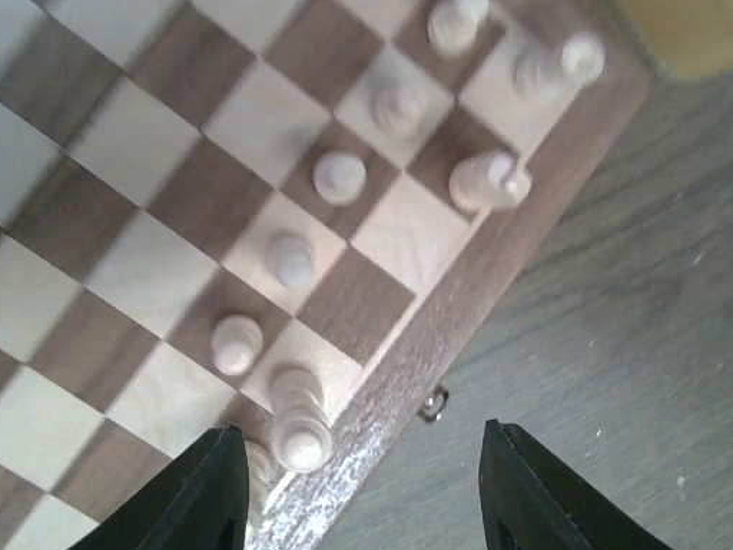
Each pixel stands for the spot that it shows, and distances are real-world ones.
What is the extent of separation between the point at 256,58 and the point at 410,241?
0.078 m

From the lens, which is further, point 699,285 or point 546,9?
point 699,285

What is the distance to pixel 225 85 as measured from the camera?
17.6 centimetres

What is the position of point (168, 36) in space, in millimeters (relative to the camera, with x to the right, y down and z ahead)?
(-62, -75, 172)

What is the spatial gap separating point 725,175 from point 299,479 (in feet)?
0.693

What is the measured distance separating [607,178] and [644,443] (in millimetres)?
114

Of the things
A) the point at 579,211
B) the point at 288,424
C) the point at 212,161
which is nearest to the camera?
the point at 288,424

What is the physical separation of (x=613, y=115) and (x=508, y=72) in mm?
42

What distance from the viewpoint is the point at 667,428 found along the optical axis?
0.243 metres

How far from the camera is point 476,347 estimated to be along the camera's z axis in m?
0.225

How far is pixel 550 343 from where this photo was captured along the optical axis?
0.230 m

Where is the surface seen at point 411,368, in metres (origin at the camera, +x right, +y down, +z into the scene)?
(0.016, 0.032, 0.197)

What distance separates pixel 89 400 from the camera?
7.09 inches

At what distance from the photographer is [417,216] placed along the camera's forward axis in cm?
19.1

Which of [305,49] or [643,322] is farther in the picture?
[643,322]

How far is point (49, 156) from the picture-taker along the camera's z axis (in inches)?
6.70

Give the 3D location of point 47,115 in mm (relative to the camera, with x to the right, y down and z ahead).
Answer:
(-98, -49, 169)

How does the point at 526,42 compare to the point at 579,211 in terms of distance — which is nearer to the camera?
the point at 526,42

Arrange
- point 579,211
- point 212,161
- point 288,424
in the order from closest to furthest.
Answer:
point 288,424 < point 212,161 < point 579,211

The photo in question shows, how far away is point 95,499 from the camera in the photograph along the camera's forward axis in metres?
0.184

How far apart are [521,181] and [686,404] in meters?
0.152

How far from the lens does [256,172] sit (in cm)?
18.1

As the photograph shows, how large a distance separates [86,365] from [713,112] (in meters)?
0.259
